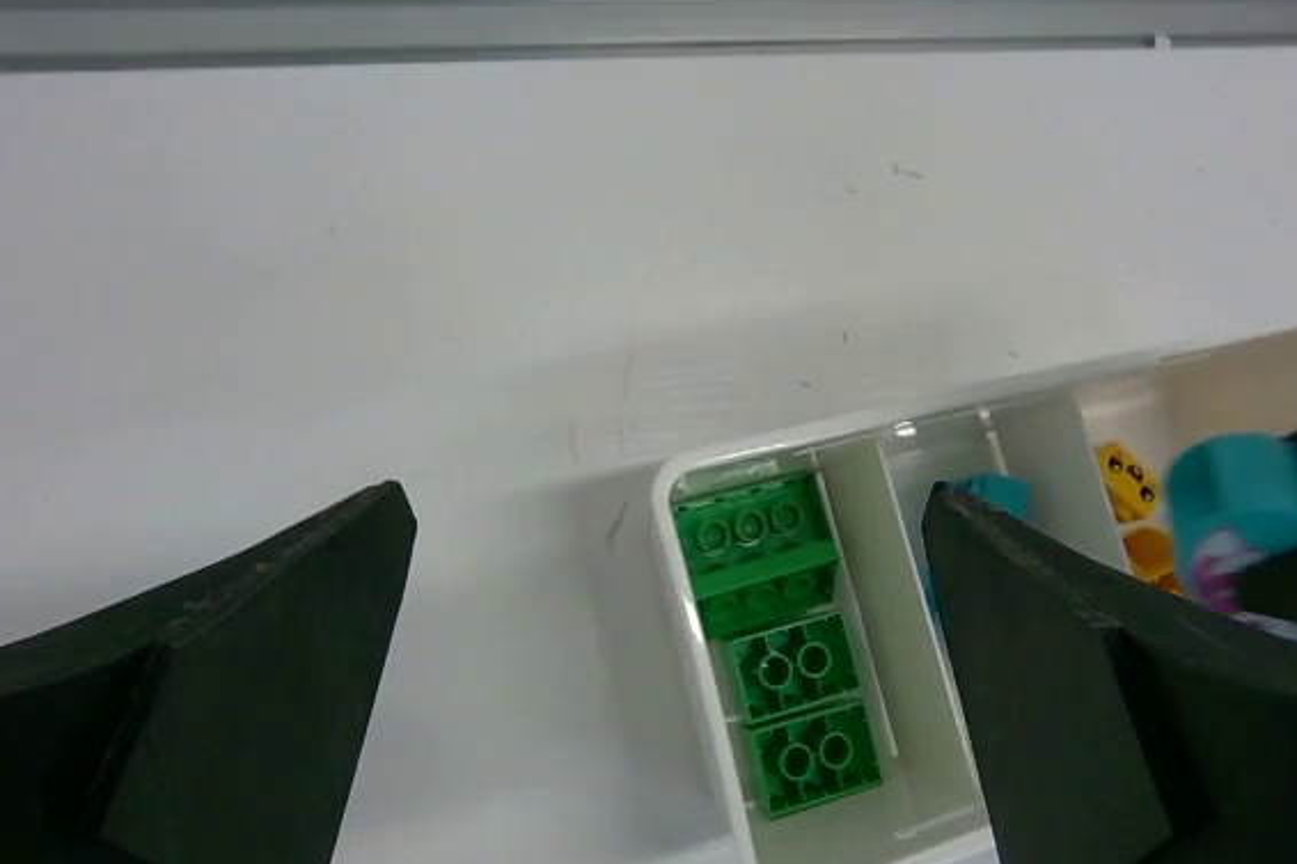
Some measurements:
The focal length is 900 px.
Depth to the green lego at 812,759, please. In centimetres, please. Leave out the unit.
33.8
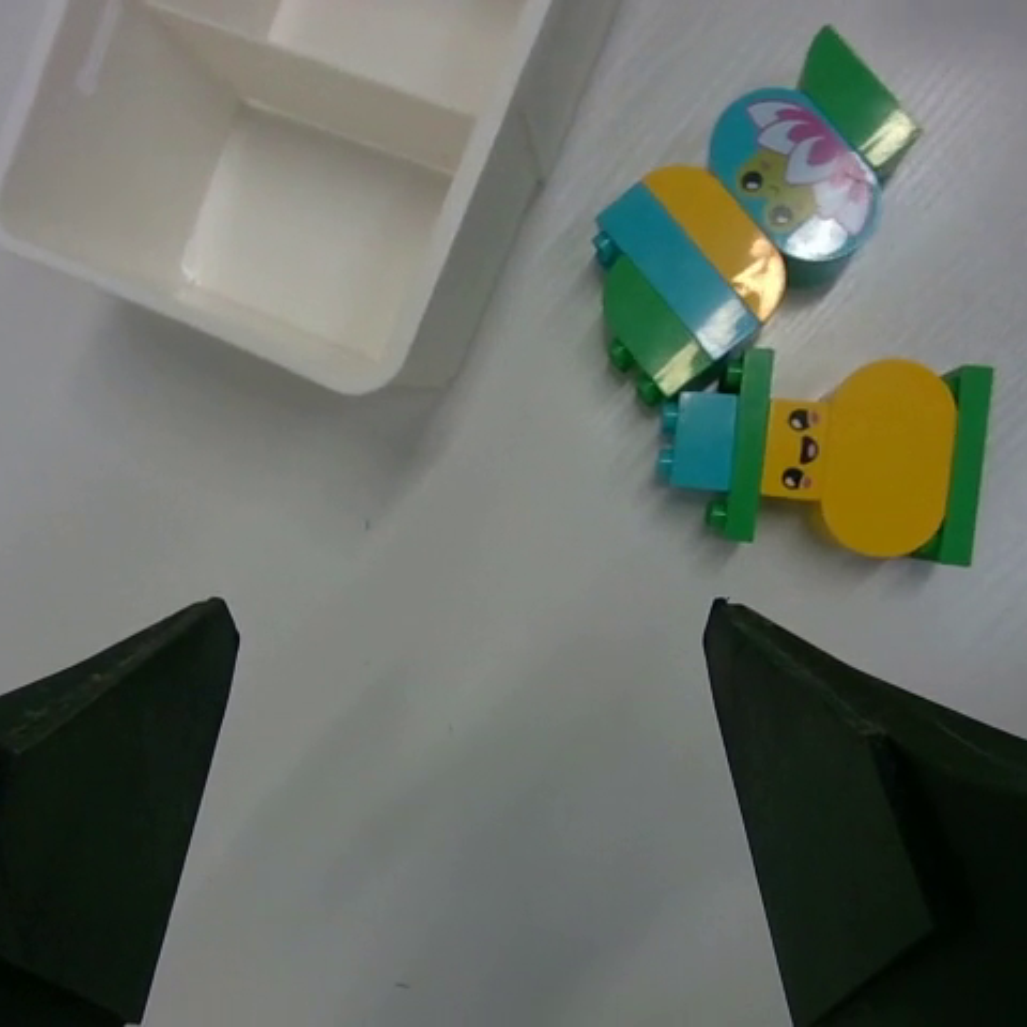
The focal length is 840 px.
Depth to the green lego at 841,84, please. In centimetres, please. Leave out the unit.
26.7
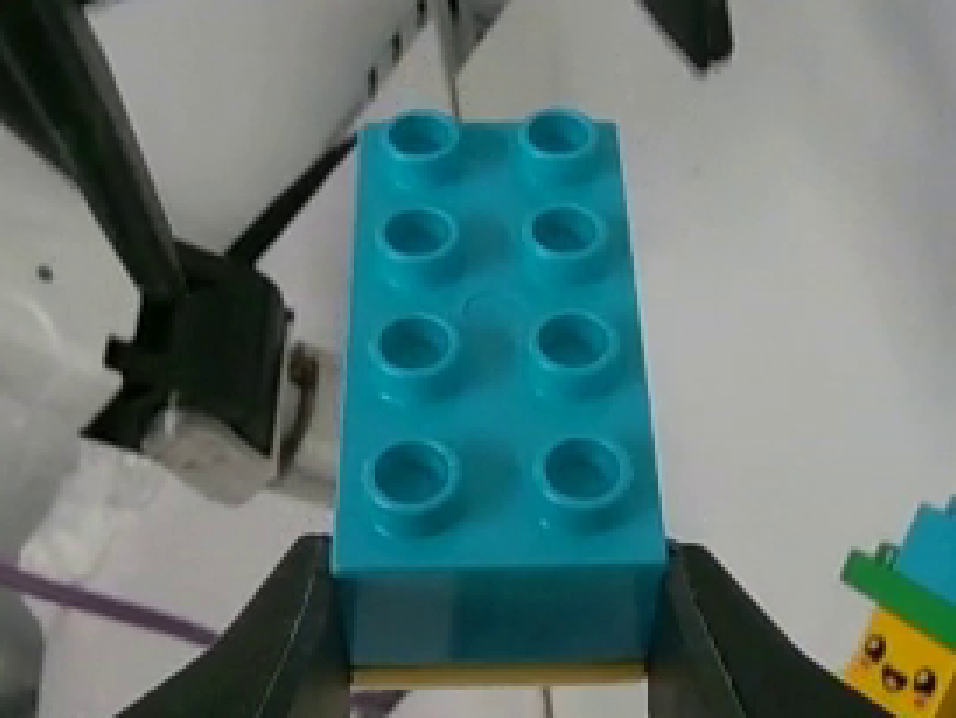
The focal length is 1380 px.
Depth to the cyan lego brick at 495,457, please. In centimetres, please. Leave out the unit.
13.6
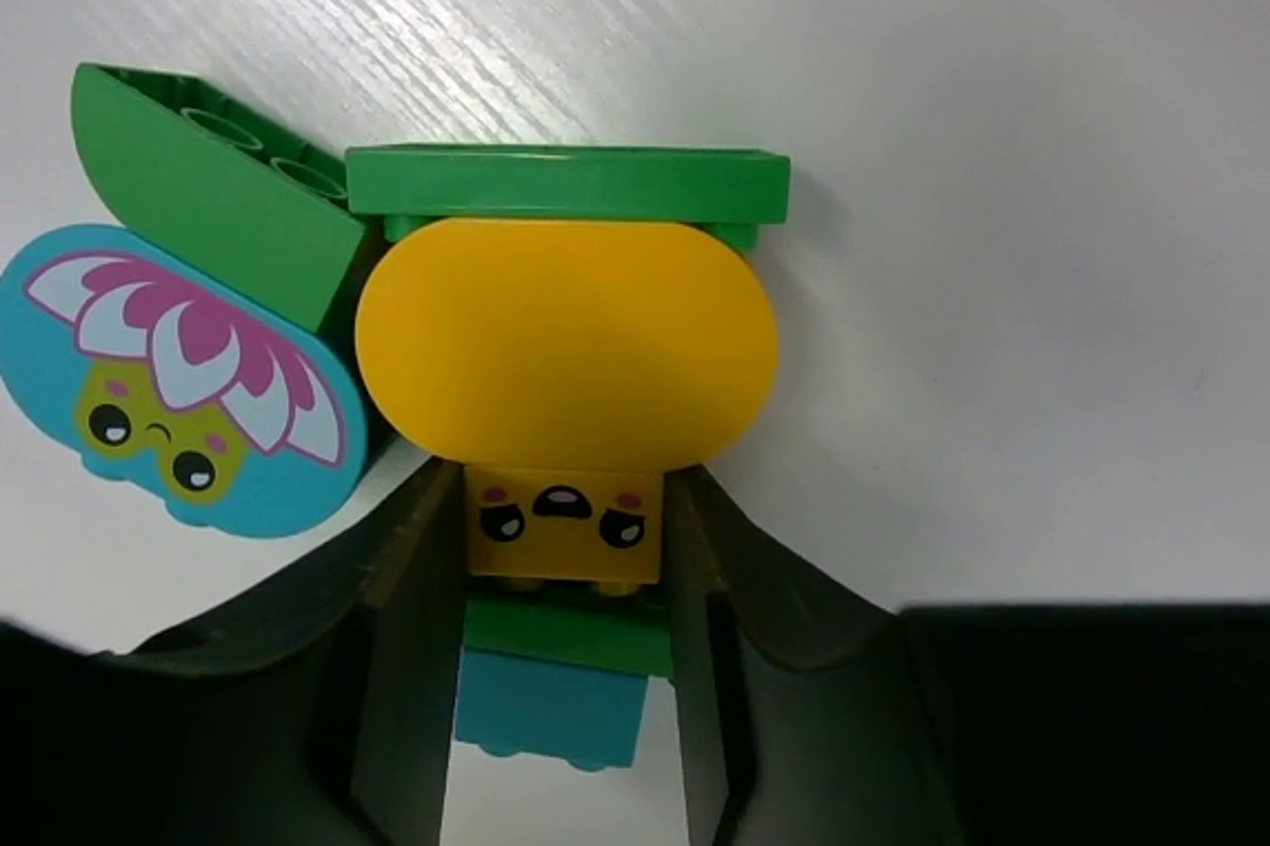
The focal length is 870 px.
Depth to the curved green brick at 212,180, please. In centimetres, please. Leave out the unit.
12.7
